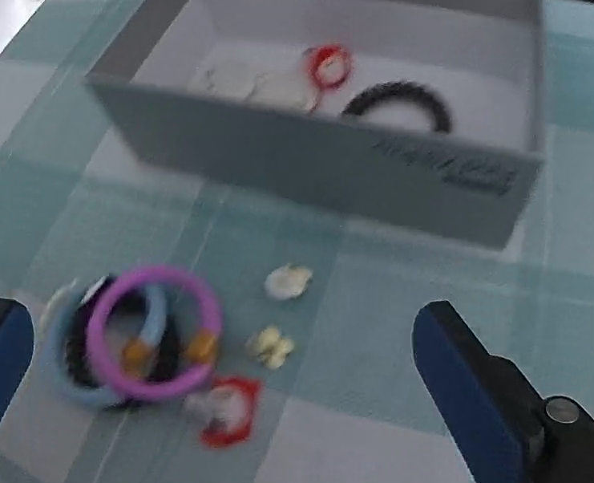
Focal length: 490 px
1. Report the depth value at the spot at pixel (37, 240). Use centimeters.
22.8 centimeters
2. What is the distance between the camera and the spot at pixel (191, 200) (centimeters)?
22.7 centimeters
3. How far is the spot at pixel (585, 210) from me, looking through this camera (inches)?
7.5 inches
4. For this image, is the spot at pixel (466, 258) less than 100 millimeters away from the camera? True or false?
False
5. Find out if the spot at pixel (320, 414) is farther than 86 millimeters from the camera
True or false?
True
